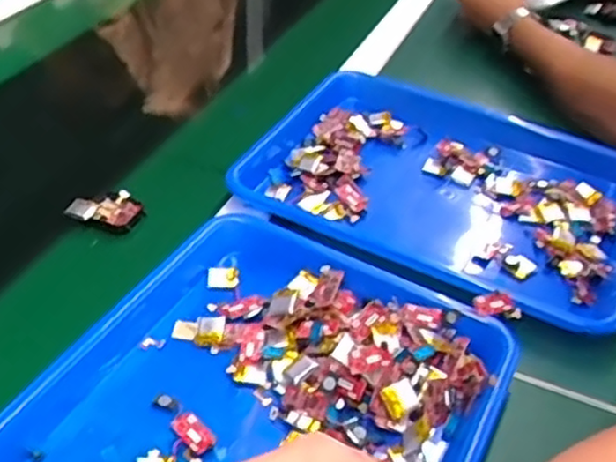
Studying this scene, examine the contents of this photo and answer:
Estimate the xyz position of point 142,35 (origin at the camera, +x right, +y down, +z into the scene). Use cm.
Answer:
(-39.7, -46.8, 167.6)

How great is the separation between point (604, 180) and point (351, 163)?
0.770ft

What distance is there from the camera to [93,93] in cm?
135.7

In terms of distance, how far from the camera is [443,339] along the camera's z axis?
0.48 m

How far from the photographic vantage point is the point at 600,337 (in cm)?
49.3

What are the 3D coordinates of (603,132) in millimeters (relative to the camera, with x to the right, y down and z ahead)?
(306, -102, 707)

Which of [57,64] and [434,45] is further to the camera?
[57,64]

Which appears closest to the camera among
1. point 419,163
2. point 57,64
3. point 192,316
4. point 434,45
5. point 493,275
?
point 192,316

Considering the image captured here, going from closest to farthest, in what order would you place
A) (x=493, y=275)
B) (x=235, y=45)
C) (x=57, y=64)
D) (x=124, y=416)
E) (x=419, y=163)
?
(x=124, y=416) → (x=493, y=275) → (x=419, y=163) → (x=57, y=64) → (x=235, y=45)

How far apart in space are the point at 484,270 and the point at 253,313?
0.631ft

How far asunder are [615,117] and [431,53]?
0.24 m

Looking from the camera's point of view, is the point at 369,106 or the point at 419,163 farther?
the point at 369,106

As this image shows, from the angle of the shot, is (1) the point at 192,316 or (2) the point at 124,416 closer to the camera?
(2) the point at 124,416

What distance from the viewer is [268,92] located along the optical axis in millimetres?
1543

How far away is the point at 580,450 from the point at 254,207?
0.31 metres

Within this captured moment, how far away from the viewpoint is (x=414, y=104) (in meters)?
0.70

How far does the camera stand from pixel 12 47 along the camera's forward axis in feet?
4.37

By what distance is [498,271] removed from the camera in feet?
1.79

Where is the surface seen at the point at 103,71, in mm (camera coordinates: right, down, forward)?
(-396, -309, 1359)

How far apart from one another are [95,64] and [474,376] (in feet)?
3.68

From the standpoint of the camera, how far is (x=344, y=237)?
1.787ft

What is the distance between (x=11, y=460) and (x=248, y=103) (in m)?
1.25

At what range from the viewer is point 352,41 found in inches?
56.68
